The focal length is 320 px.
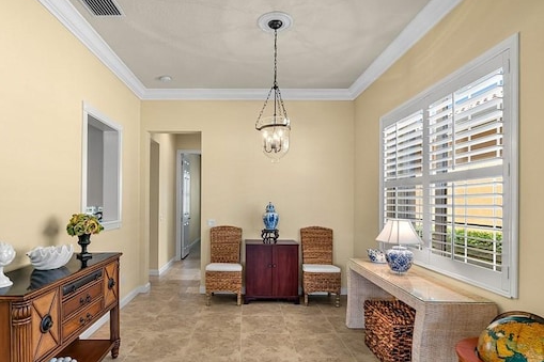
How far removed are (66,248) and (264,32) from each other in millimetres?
2659

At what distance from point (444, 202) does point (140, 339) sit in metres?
3.24

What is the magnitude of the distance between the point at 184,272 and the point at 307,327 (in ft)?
11.0

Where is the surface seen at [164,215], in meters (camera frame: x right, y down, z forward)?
(-2.18, 0.69, 6.28)

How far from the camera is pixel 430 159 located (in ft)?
10.3

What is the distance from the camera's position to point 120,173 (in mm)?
4124

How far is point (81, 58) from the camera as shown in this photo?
3179mm

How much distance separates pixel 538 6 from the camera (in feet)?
6.77

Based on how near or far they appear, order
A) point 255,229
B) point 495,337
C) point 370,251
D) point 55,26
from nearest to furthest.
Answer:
point 495,337 → point 55,26 → point 370,251 → point 255,229

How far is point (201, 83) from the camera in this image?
4.70m

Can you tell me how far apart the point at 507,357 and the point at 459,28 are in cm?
238

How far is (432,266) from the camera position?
2963 millimetres

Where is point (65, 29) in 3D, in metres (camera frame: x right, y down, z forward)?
(-1.89, -1.39, 2.89)

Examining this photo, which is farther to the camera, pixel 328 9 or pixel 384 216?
pixel 384 216

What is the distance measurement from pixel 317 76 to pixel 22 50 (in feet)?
11.0

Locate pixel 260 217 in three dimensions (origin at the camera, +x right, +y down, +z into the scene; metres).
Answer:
(-0.19, 0.57, 4.96)

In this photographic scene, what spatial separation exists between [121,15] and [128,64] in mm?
1132

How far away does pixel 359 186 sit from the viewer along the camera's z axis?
16.1 ft

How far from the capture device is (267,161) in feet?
16.5

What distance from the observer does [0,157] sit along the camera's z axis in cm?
204

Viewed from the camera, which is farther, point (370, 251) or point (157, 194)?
point (157, 194)

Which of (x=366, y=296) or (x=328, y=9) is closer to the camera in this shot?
(x=328, y=9)

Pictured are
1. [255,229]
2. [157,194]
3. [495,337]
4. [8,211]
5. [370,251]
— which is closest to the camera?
[495,337]
